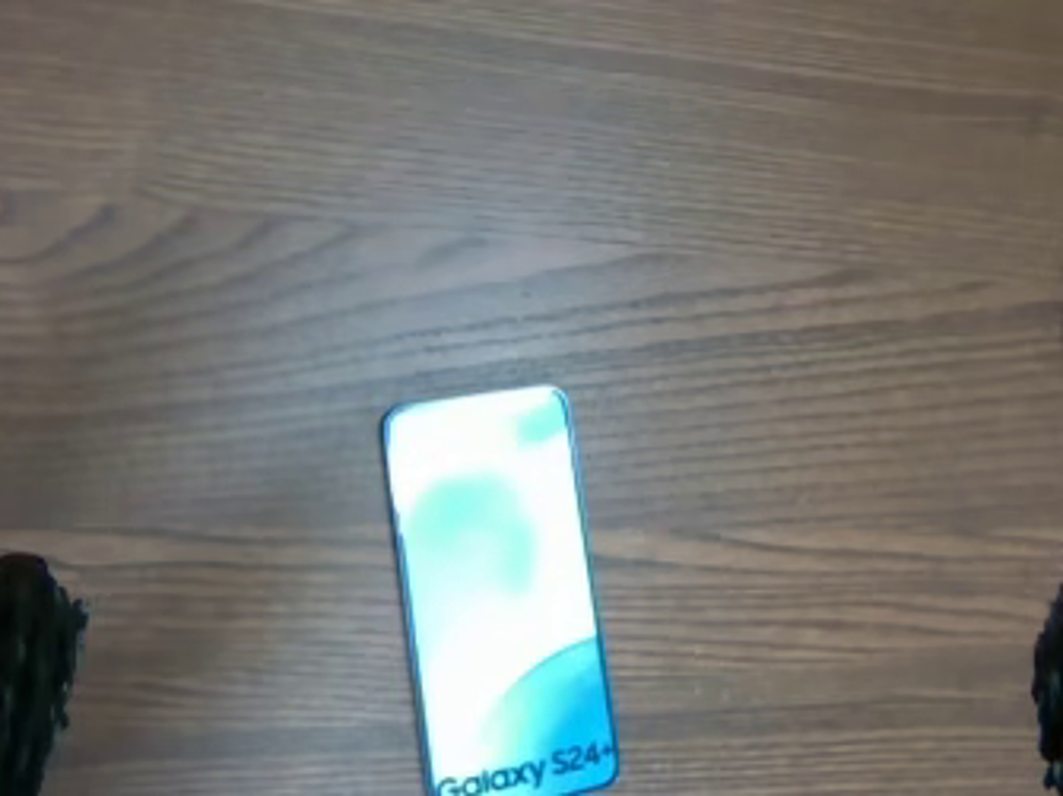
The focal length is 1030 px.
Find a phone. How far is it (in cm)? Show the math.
Pixel: (480, 451)
Edges: (407, 615), (590, 591)
Span in the image = √((590 - 407)² + (615 - 591)²) = 185 px
Real span ≈ 7.3 cm
Distance = focal length × real span / span in the image = 1030 × 7.3 / 185 = 40.6 cm
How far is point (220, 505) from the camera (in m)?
0.387
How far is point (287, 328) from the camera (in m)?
0.407
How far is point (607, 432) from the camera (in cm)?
43.9
